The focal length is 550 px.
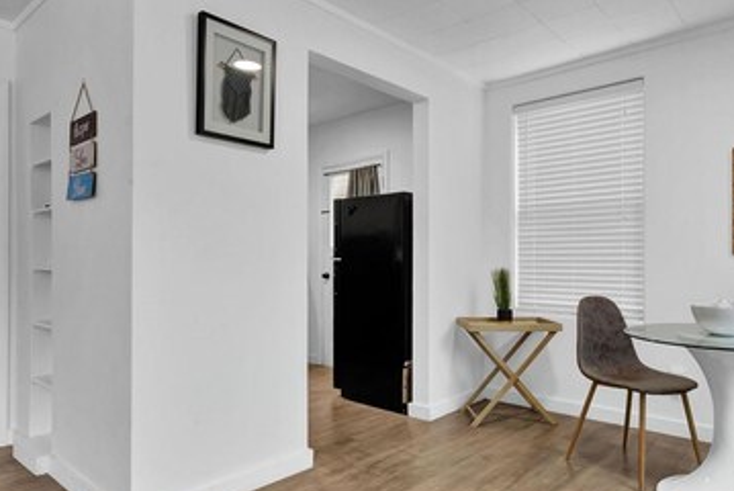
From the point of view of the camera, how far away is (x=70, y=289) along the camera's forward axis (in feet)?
9.15

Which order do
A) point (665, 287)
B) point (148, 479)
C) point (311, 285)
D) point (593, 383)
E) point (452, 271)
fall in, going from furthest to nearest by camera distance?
point (311, 285) > point (452, 271) > point (665, 287) > point (593, 383) > point (148, 479)

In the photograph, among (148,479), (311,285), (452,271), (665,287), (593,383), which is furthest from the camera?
(311,285)

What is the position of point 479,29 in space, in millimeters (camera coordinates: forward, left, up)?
(3501, -729, 1390)

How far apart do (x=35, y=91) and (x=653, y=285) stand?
3986mm

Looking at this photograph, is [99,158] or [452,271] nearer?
[99,158]

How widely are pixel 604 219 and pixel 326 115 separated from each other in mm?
2949

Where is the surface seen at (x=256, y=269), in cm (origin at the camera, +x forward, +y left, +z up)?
(281, 55, -12)

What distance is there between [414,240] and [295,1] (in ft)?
6.16

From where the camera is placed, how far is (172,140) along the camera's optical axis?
2466 mm

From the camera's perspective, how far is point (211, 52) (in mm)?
2559

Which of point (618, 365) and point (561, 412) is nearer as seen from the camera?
point (618, 365)

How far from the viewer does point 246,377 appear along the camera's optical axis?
109 inches

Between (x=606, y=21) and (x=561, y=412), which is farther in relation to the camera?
(x=561, y=412)

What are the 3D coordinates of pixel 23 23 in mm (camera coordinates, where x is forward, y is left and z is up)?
(3285, 2003, 1302)

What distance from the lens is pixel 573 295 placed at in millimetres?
4123

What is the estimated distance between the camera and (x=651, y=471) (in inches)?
116

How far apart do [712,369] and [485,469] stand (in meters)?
1.26

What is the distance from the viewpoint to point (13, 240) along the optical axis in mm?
3329

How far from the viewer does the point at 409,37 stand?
3.66m

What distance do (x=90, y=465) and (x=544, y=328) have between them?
2.83 m

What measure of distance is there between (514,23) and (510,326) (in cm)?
200

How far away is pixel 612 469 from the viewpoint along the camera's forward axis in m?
2.98
